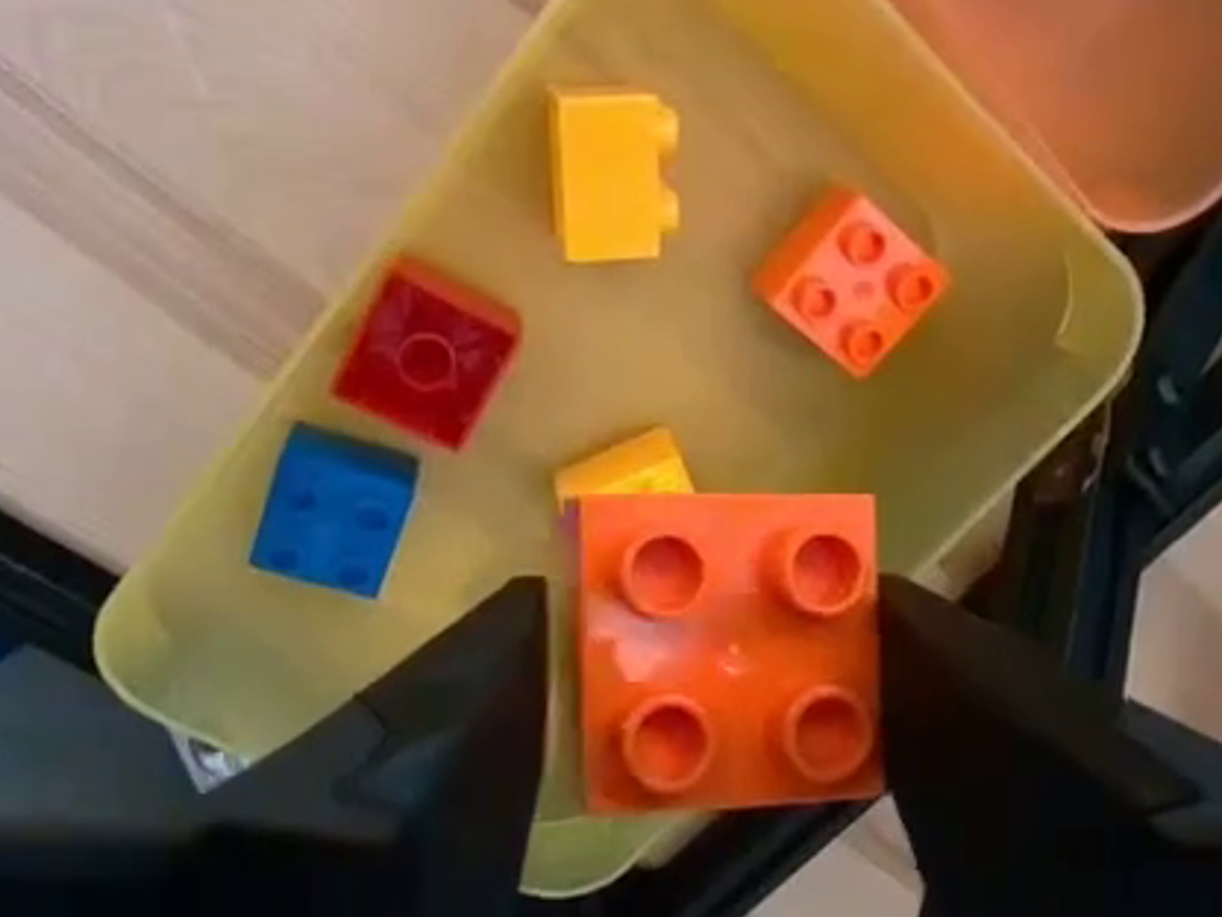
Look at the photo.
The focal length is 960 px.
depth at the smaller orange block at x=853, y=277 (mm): 215
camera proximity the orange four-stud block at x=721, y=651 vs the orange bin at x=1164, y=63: orange four-stud block
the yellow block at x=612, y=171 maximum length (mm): 33
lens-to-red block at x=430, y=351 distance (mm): 211
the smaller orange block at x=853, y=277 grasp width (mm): 34
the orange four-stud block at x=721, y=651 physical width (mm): 31
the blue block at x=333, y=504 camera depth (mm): 221
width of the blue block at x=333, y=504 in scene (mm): 31
